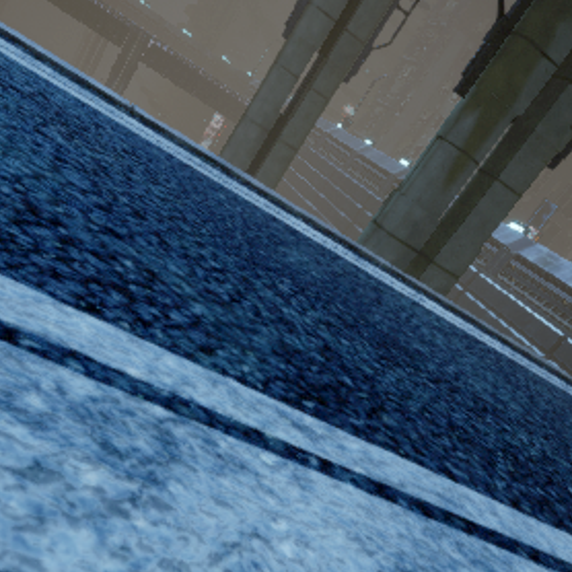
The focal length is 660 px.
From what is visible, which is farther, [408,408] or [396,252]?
[396,252]

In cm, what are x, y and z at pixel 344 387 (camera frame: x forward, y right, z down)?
(193, 16, 30)

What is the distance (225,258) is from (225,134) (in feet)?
231

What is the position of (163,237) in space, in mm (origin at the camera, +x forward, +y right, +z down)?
(2199, -412, -149)

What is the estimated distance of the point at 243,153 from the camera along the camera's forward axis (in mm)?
22374

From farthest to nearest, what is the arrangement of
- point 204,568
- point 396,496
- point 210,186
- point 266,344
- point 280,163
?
point 280,163 > point 210,186 > point 266,344 > point 396,496 > point 204,568

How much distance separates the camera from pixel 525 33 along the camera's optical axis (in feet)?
39.4

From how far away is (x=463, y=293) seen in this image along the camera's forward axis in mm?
29686

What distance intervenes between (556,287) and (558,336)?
104 inches

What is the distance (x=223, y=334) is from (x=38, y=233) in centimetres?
51

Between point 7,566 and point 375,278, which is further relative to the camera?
point 375,278

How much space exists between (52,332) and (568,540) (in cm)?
162

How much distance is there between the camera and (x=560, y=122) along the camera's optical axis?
12.7 meters

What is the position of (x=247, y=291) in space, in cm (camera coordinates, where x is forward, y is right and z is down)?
(225, -14, 3)

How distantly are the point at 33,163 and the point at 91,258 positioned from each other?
614 mm

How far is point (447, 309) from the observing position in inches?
235

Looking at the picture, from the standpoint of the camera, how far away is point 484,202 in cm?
1299

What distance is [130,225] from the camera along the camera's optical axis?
82.2 inches

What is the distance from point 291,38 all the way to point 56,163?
20.7m

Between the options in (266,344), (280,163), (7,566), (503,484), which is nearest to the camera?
(7,566)

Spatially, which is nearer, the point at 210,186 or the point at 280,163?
the point at 210,186

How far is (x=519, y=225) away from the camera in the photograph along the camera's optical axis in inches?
1269

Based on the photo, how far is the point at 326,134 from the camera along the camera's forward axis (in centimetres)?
5051
